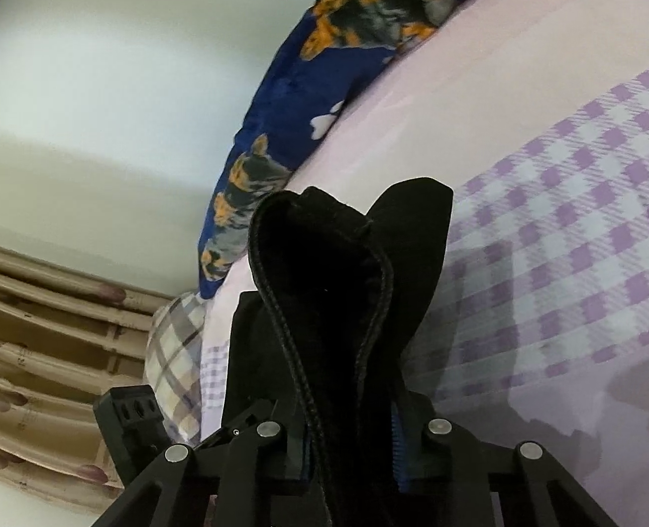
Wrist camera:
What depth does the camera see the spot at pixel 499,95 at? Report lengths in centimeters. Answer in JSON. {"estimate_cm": 18.2}
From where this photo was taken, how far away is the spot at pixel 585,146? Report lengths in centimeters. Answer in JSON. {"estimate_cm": 11.7}
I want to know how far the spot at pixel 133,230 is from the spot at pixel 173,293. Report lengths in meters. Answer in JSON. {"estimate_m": 0.474}
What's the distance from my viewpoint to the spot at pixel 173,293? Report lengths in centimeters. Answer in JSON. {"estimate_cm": 124.6}
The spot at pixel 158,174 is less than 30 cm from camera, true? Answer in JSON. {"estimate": false}
